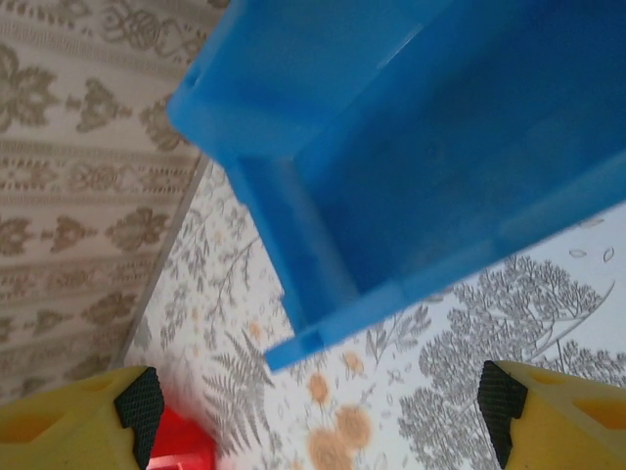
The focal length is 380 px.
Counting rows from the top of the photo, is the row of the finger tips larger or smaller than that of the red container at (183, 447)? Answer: smaller
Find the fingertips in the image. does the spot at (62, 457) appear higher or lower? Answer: lower
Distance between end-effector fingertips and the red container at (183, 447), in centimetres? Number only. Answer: 36.1
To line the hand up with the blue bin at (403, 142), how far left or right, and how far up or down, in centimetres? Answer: 5.5 right, 2.3 up
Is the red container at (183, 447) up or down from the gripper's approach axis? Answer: down
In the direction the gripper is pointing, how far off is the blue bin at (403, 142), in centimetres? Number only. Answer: 17.3
